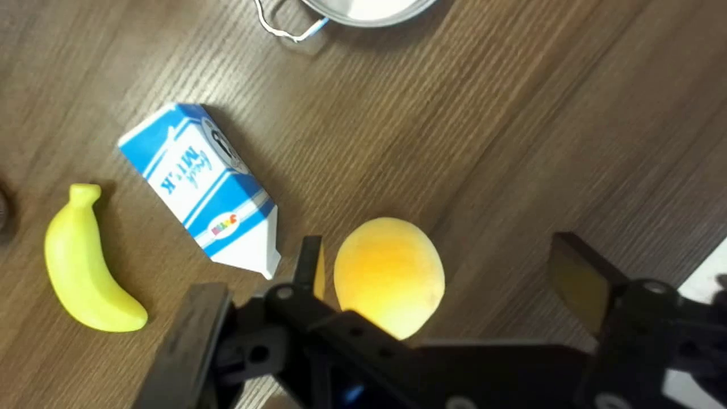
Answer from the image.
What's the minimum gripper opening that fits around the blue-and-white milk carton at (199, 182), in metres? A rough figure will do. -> 0.05
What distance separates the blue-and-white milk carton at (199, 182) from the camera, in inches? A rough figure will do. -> 8
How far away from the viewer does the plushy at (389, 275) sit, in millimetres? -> 206
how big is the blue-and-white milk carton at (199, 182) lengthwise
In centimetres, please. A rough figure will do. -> 10
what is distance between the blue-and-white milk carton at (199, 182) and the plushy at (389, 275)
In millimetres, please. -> 109
